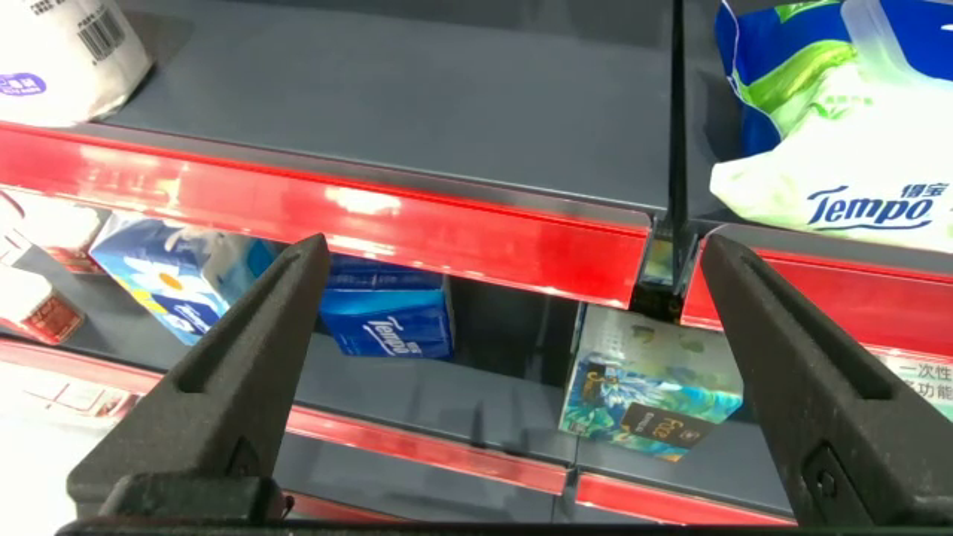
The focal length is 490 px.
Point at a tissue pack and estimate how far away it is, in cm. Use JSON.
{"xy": [652, 392], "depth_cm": 43.1}
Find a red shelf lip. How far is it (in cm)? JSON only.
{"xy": [606, 493], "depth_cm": 55.2}
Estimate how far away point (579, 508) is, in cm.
56.9
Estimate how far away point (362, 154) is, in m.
0.252
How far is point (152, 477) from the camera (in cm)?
6.2
